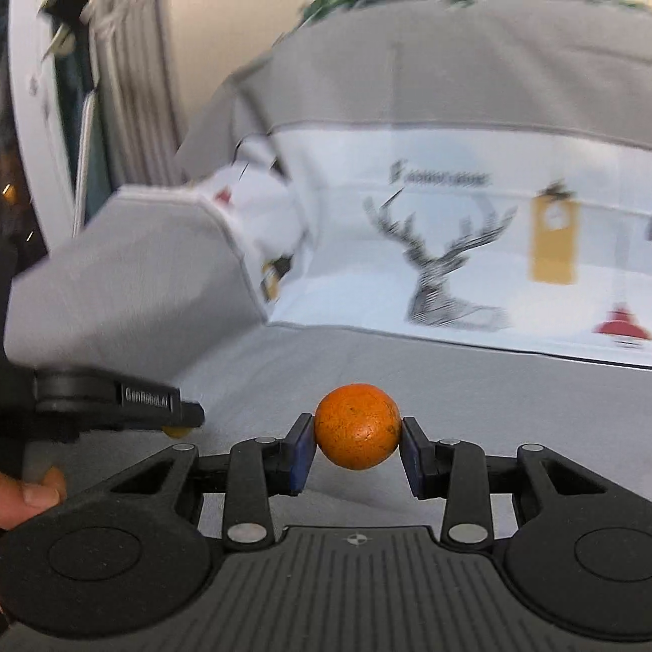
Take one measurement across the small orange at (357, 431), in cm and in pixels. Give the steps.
True size ≈ 3.3 cm
Opposite edges: (357, 383), (357, 470)
Size in the image = 470 - 383 = 87 px
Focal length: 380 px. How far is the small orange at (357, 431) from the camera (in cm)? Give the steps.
Depth = focal length × true size / size in the image = 380 × 3.3 / 87 = 14.4 cm
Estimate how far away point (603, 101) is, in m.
0.338
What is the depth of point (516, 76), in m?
0.375
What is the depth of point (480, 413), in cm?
32.8
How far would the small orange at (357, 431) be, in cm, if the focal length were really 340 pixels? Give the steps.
Depth = focal length × true size / size in the image = 340 × 3.3 / 87 = 12.9 cm
